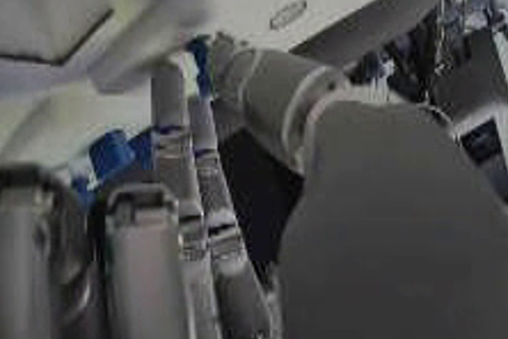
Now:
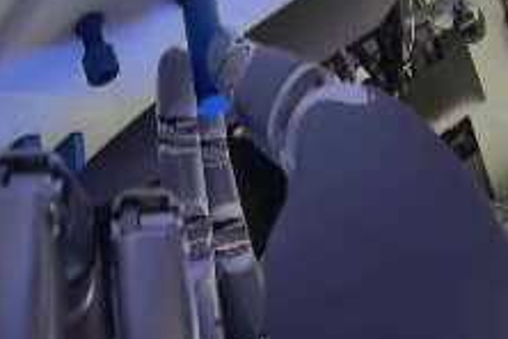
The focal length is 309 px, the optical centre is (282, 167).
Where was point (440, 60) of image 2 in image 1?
[468, 60]
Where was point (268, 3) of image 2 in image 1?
[333, 19]
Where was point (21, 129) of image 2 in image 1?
[105, 129]
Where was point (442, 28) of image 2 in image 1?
[472, 28]
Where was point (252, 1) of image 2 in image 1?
[322, 18]
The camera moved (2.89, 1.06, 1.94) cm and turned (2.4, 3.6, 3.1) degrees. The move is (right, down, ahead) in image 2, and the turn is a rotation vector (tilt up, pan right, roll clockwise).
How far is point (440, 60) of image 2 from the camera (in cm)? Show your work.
Same point in image 1: (468, 60)
Lens distortion: too large to triangulate
Depth by eye ≈ 135.8 cm
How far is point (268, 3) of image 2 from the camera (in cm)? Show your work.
Same point in image 1: (333, 19)
Lens distortion: too large to triangulate
Depth by eye ≈ 20.3 cm
